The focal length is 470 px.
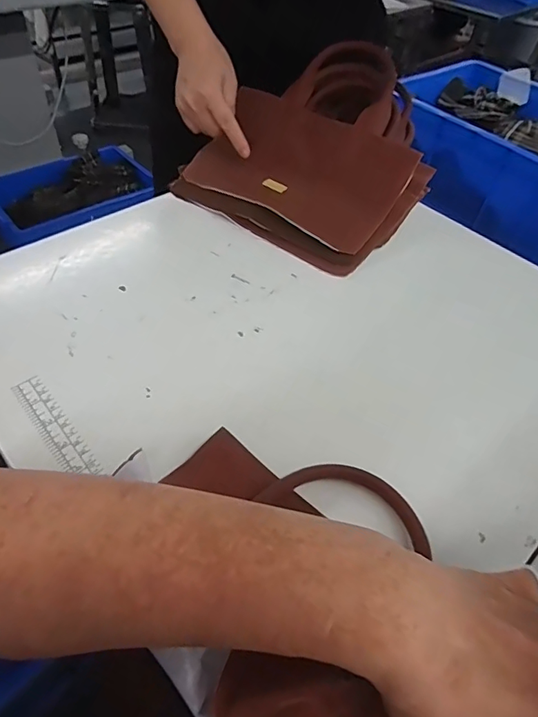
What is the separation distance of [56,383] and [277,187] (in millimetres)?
329

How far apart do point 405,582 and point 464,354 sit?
0.981 ft

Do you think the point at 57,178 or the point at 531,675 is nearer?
the point at 531,675

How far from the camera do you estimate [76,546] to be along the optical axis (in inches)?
7.55

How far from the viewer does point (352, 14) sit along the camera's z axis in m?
0.669

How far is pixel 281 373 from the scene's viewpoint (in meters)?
0.404

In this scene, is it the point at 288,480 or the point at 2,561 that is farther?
the point at 288,480

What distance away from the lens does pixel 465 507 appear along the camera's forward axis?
1.104 ft

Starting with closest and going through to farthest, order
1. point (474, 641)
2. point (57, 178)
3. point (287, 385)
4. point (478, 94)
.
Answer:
point (474, 641) → point (287, 385) → point (478, 94) → point (57, 178)

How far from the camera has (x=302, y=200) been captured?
1.761 ft

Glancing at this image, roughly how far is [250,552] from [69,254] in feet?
1.316

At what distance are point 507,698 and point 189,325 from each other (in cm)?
34.6

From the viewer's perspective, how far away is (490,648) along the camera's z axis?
18.3 cm

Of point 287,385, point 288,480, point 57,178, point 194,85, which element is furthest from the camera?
point 57,178

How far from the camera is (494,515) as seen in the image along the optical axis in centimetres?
33.0

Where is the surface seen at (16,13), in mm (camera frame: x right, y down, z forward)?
(-727, -993, 1354)

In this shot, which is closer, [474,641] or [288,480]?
[474,641]

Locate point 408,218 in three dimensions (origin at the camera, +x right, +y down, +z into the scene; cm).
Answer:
(16.5, -16.5, 55.7)

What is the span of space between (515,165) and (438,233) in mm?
507

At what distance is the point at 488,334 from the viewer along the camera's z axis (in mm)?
449

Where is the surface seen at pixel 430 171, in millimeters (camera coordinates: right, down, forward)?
(195, -226, 569)

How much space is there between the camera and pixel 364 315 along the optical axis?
1.508ft

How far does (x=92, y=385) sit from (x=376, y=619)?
29.0 centimetres
